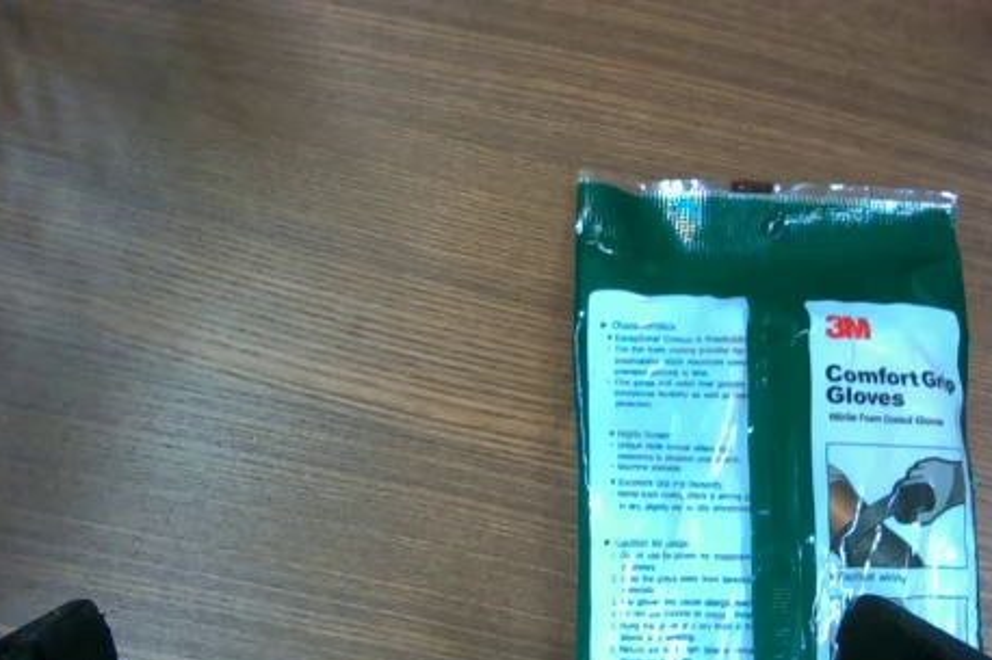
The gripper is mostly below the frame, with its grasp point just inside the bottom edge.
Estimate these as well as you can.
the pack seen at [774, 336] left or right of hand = right
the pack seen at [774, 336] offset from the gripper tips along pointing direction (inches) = 5.8
